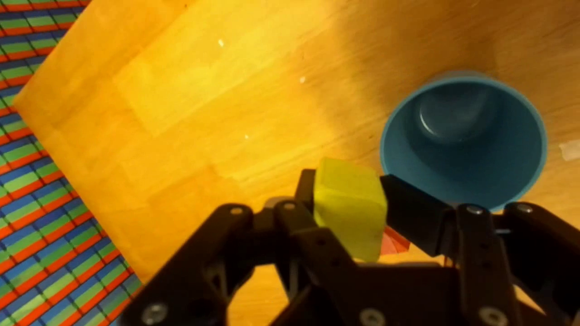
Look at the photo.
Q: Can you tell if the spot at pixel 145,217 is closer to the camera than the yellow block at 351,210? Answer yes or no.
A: no
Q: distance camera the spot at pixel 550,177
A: approximately 0.237 meters
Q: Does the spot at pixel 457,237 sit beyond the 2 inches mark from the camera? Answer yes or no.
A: yes
